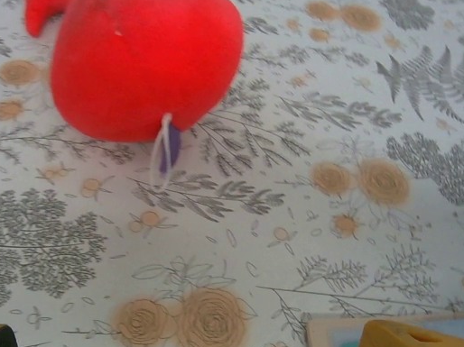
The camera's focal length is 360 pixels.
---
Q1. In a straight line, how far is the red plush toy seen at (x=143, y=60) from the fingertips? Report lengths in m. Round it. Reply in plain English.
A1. Approximately 0.15m.

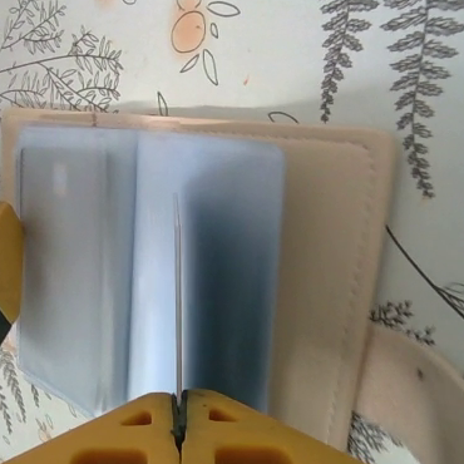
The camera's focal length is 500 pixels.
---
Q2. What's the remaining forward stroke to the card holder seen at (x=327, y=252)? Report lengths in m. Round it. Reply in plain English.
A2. 0.03m more.

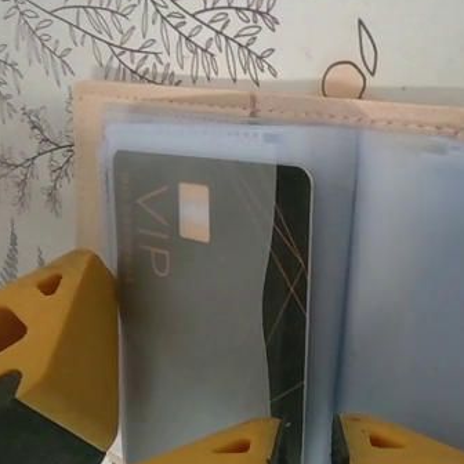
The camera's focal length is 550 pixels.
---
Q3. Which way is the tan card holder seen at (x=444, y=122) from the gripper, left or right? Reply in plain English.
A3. That's right.

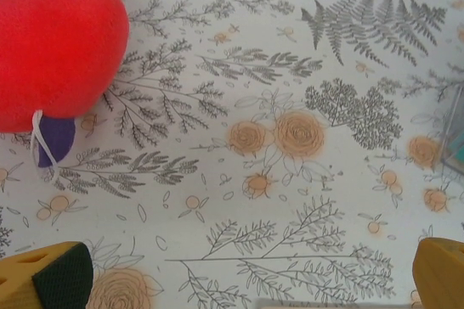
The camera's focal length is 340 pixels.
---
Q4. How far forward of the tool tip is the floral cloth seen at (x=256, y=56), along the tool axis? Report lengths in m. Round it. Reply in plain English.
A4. Close to 0.23m.

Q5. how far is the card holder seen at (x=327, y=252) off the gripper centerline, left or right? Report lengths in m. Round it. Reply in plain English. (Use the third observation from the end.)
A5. About 0.03m right.

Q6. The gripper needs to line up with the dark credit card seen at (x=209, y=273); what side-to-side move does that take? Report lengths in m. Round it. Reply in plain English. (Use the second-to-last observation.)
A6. Should be 0.02m left.

